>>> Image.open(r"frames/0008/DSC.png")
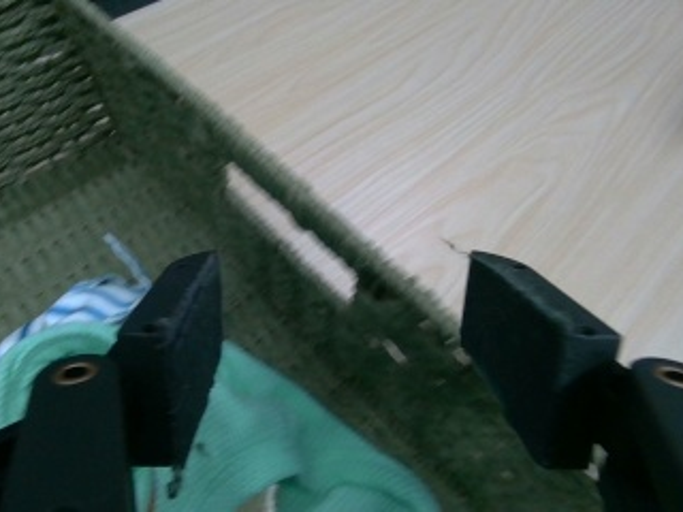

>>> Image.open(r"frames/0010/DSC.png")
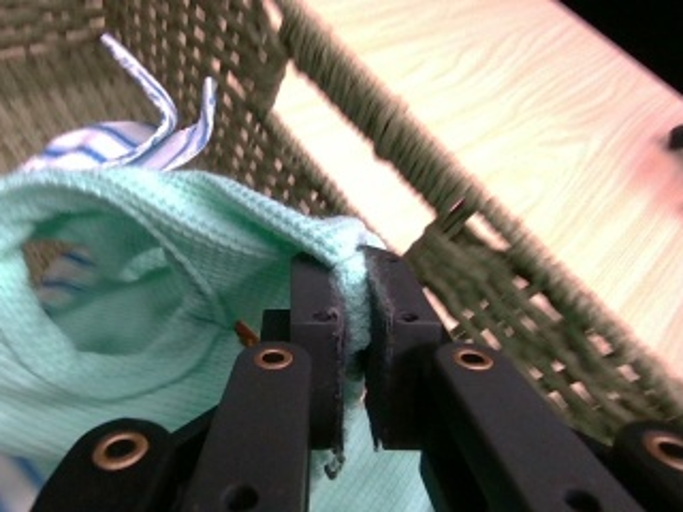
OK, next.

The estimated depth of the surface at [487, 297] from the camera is 0.15 m.
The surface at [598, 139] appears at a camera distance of 0.44 m.
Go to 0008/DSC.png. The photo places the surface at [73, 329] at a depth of 0.18 m.
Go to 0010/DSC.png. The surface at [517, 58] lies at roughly 0.47 m from the camera.
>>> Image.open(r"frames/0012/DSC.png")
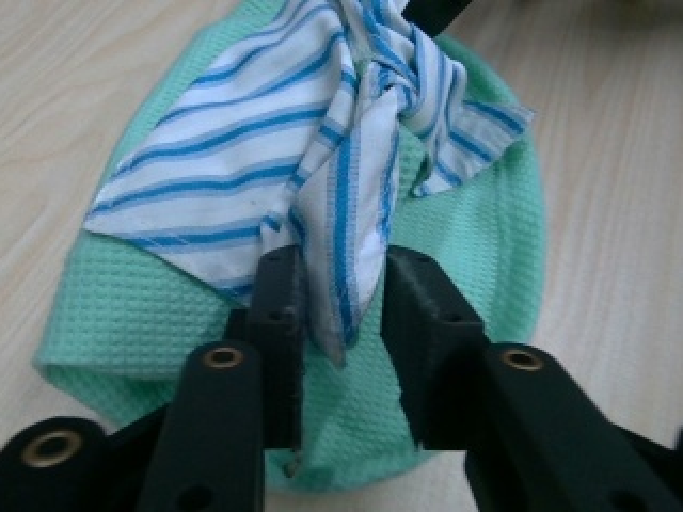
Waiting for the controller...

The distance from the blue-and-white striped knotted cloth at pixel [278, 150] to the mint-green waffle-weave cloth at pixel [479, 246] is 0.08 m.
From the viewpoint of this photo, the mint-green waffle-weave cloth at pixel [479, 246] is 0.16 m away.
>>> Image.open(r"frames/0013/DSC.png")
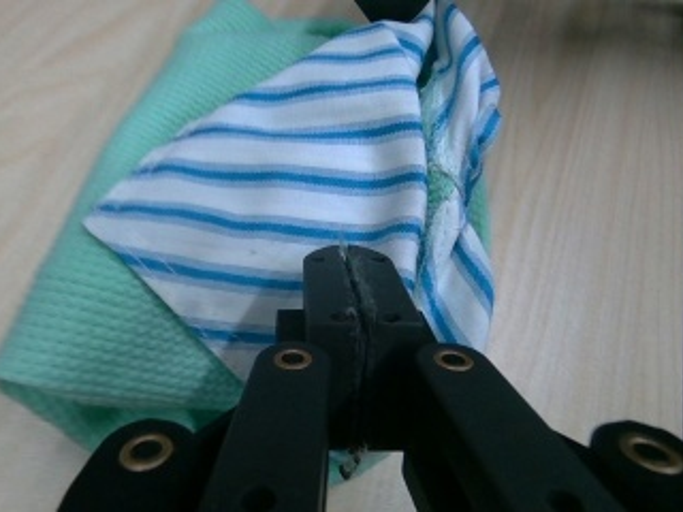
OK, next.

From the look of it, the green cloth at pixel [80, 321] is 0.12 m from the camera.
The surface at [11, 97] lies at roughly 0.16 m from the camera.
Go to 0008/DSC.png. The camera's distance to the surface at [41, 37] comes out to 0.24 m.
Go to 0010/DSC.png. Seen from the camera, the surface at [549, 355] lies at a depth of 0.14 m.
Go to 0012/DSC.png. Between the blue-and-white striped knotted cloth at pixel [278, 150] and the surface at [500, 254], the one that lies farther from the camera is the surface at [500, 254].
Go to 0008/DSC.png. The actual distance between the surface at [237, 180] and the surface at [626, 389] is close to 0.28 m.
